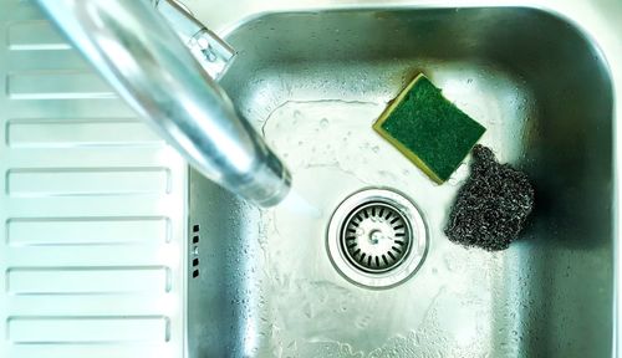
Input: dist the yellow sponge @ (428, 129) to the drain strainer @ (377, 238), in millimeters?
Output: 135 mm
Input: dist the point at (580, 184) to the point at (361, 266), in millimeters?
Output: 259 mm
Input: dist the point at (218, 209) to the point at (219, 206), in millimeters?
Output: 4 mm
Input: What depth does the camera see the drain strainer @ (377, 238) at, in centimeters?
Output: 113.2 cm
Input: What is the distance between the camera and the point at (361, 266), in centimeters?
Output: 112.5 cm
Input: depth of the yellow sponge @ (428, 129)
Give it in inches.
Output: 43.7 in
